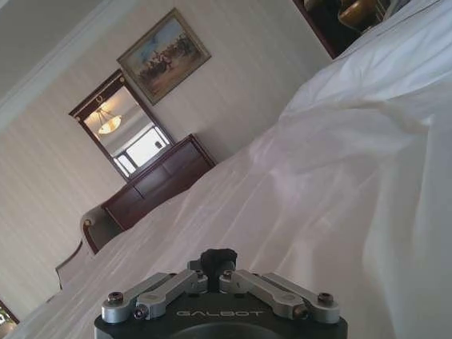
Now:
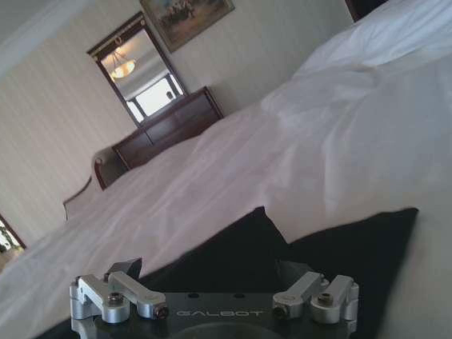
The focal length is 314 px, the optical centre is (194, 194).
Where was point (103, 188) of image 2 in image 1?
[95, 251]
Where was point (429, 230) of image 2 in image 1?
out of view
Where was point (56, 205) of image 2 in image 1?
[48, 271]
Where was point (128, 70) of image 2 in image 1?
[115, 125]
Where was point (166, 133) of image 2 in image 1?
[156, 186]
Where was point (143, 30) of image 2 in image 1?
[123, 87]
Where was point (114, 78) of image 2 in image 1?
[100, 136]
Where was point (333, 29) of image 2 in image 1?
[311, 65]
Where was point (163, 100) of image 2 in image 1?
[152, 150]
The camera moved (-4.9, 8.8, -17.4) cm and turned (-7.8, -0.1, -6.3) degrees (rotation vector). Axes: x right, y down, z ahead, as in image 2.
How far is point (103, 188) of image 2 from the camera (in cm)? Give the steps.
In image 1: (95, 251)
Lens distortion: small
Without the rotation = (95, 251) rotated by (7.8, 0.1, 6.3) degrees = (94, 197)
Parallax in x = 94 - 103 = -9 px, too small to triangulate
Estimated depth: about 315.0 cm
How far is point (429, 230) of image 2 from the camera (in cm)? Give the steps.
In image 1: out of view, so can't triangulate
Estimated depth: about 18.9 cm
